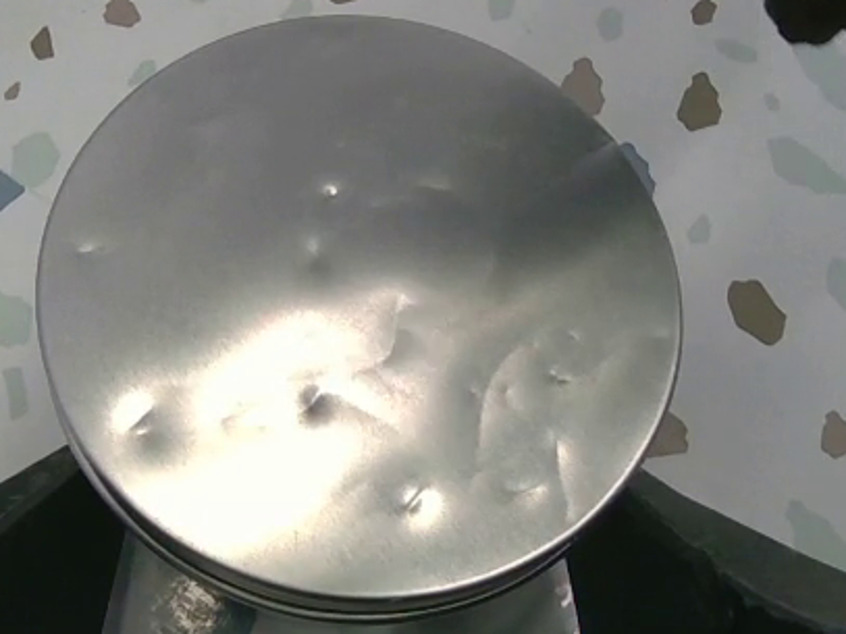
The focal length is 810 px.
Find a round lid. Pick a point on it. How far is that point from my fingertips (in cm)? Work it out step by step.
Where the fingertips would meet: at (342, 450), depth ~ 14.8 cm
Round lid: at (358, 283), depth ~ 9.9 cm
Forward = object depth - fingertip depth = 9.9 - 14.8 = -4.9 cm
Right of the fingertips ~ 0.5 cm
Down from the fingertips ~ -2.8 cm
Total distance = sqrt(forward**2 + right**2 + down**2) = sqrt((-4.9)**2 + 0.5**2 + (-2.8)**2) = 5.7 cm
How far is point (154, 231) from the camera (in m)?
0.10
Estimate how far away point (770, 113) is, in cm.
20.4
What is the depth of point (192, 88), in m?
0.11
